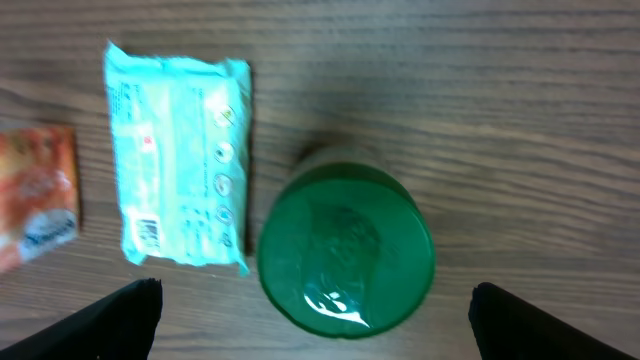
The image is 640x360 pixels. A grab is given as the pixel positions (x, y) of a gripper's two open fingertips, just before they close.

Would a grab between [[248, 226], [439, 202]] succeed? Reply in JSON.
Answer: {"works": true}

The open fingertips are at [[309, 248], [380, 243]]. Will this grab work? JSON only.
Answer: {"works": false, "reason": "too_narrow"}

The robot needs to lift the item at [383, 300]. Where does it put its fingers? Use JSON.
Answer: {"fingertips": [[248, 233], [443, 229]]}

